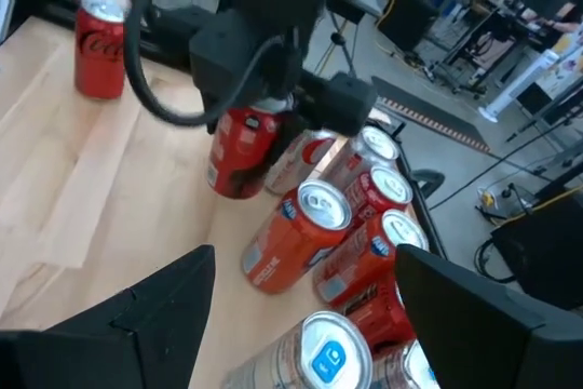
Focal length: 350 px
**Question:** Measure the gap from the fingertips to the red can seen at (301, 232).
**Answer:** 18.7 cm.

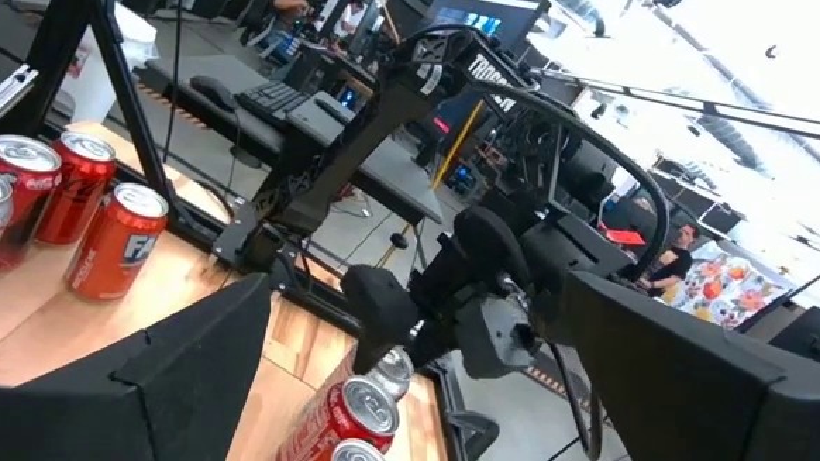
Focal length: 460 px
**Question:** Measure the gap from the fingertips to the red can seen at (117, 244).
**Answer:** 44.1 cm.

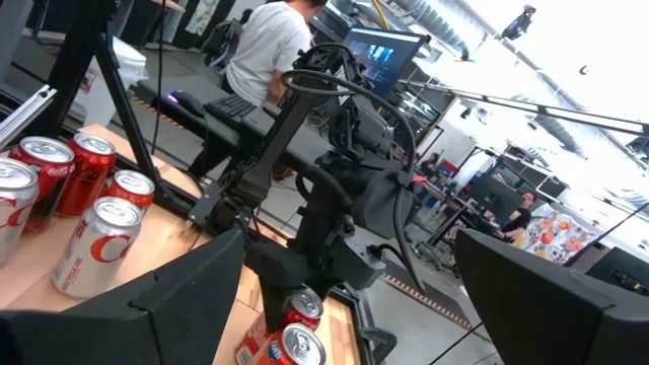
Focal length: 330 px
**Question:** Measure the gap from the fingertips to the red-and-silver can seen at (106, 231).
**Answer:** 37.5 cm.

